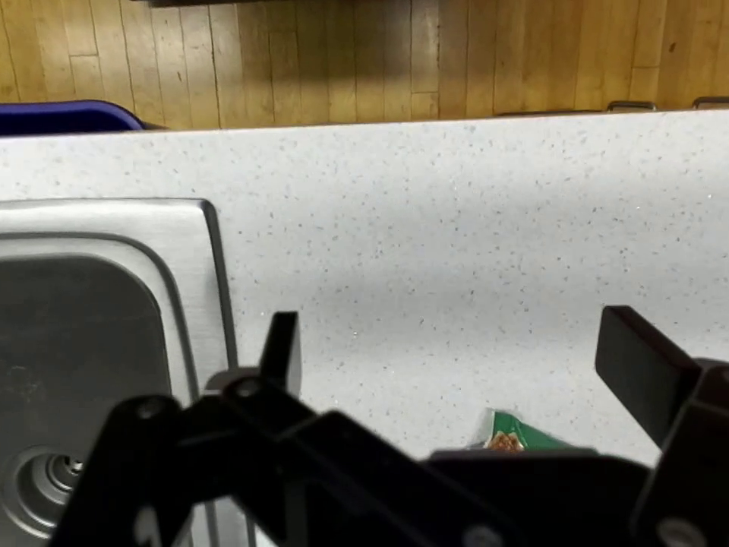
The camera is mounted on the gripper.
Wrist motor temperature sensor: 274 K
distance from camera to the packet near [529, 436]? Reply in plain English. Maybe 410 millimetres.
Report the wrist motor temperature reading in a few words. 274 K
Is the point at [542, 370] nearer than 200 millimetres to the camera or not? No.
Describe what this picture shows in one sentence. A black gripper is above a speckled white counter with a metal sink on the left, a partly hidden green packet near the bottom, and a wooden floor beyond the counter.
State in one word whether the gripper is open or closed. Open
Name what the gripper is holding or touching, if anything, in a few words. Nothing between its fingers
